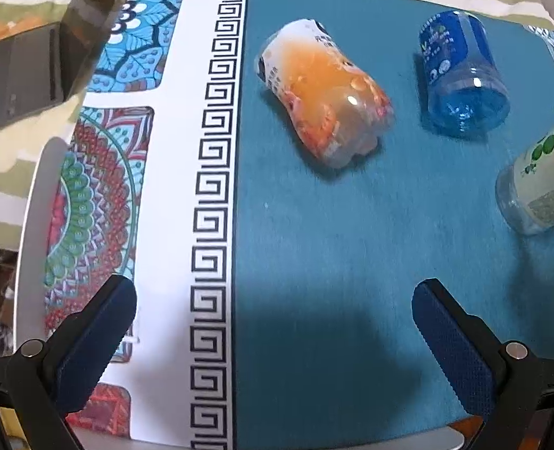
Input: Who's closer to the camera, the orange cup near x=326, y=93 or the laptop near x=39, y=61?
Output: The orange cup.
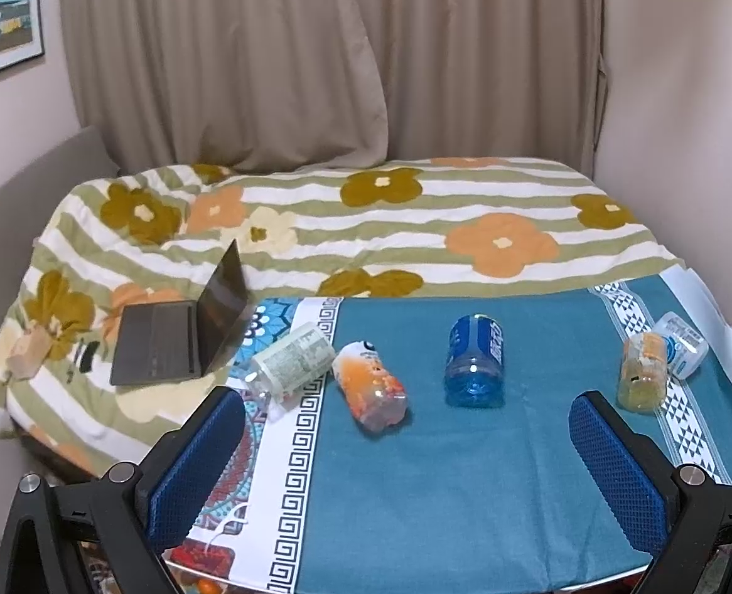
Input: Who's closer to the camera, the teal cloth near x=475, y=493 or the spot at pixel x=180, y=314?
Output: The teal cloth near x=475, y=493.
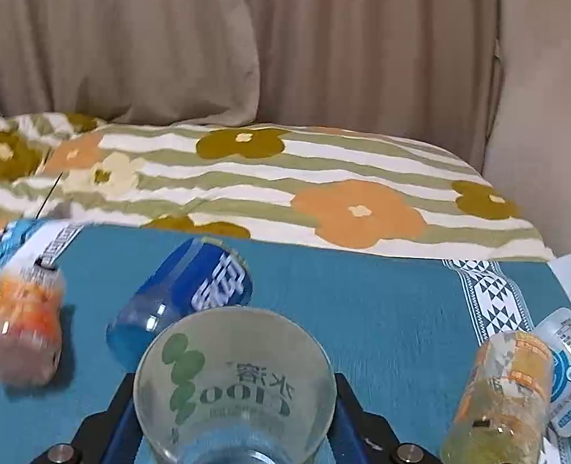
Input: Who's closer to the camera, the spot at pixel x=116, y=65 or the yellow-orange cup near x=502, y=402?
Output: The yellow-orange cup near x=502, y=402.
